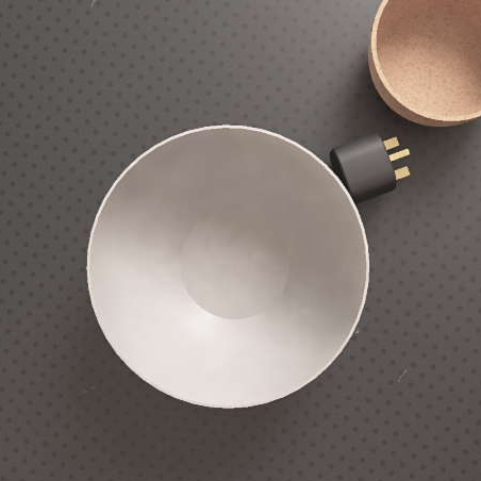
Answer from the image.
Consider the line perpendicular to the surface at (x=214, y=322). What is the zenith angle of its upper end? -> about 37 deg
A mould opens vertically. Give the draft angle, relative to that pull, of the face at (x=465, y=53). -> about 90 deg
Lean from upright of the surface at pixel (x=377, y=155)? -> about 89 deg
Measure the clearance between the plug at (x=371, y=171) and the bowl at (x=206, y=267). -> about 14 mm
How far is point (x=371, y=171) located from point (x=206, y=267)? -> about 136 mm
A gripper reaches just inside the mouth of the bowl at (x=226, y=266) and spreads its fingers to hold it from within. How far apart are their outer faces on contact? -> about 169 mm
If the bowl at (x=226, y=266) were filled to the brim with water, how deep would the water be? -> about 75 mm
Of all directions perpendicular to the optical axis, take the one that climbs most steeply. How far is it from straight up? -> about 87 deg
